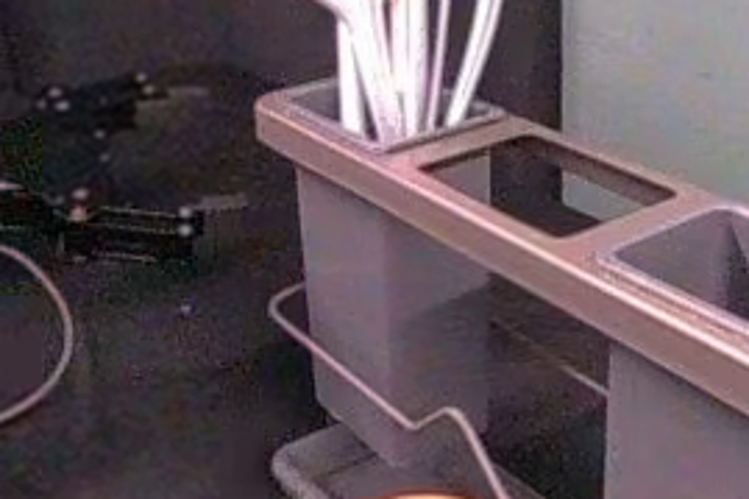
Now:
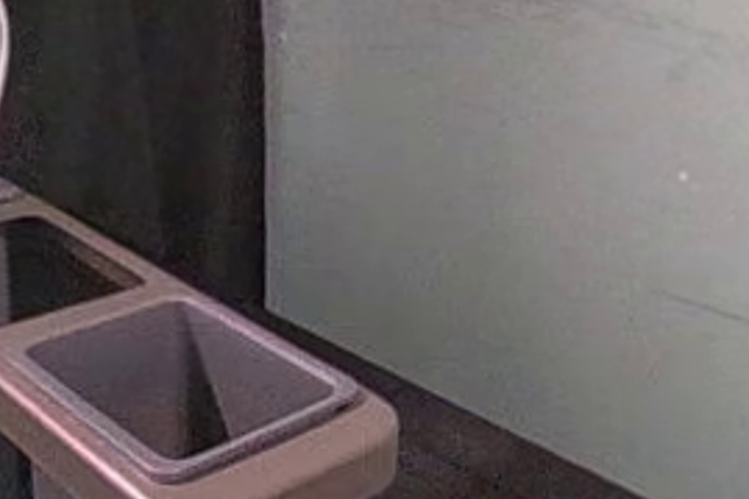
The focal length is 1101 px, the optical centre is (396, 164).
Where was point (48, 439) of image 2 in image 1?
[670, 335]
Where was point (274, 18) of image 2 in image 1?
out of view
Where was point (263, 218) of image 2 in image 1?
hidden
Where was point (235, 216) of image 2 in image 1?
hidden
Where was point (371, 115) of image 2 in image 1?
[678, 35]
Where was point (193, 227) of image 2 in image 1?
hidden
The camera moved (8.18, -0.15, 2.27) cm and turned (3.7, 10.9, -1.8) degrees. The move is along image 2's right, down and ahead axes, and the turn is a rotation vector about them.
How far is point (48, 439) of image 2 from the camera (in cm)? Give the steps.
Match in image 1: (670, 335)
Lens distortion: small
Without the rotation = (670, 335) rotated by (-3.7, -10.9, 1.8) degrees = (451, 408)
Parallax in x = 451 − 48 = 403 px
Pixels from centre = 451 − 396 = 55 px
Depth = (focal length × move right − pixels from centre × move ahead) ÷ parallax = (1101 × 8.18 − 55 × 2.27) ÷ 403 = (9006.18 − 124.85) ÷ 403 = 8881.33 ÷ 403 = 22.0 cm
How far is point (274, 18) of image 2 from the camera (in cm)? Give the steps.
Match in image 1: out of view, so can't triangulate
Depth ≈ 100.3 cm
